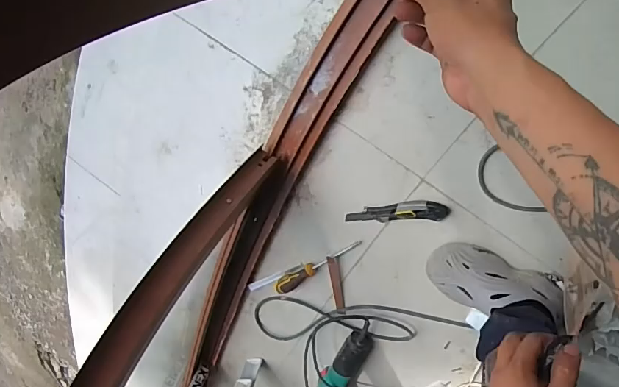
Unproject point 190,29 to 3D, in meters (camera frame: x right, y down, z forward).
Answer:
(-0.228, -0.280, 0.746)

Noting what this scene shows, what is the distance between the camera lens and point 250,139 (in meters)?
0.794

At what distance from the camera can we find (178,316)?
1.151 meters

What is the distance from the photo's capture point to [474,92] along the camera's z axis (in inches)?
10.50

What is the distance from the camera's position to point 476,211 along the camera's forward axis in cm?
70.2

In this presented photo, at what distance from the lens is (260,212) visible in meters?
0.822

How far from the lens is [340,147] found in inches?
29.19

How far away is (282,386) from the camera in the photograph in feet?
3.874

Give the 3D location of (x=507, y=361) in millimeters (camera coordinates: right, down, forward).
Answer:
(169, 148, 351)

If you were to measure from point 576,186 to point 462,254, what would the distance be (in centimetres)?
54.0

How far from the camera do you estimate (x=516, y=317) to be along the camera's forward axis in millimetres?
602

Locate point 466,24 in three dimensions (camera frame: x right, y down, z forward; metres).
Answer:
(0.089, -0.108, 0.259)

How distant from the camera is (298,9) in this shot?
0.654 meters
